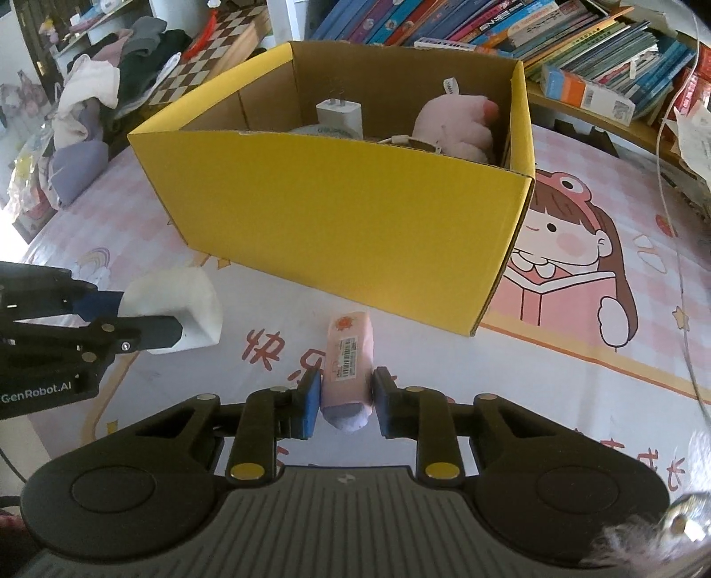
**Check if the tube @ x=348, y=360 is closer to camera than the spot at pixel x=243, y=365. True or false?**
true

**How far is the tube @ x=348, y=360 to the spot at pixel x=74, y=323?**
27 centimetres

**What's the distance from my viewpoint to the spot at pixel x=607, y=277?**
21 centimetres

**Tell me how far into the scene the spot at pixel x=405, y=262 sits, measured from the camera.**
16 centimetres

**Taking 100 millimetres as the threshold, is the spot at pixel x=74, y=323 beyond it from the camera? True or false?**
true

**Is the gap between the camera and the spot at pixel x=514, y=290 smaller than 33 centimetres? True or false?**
true

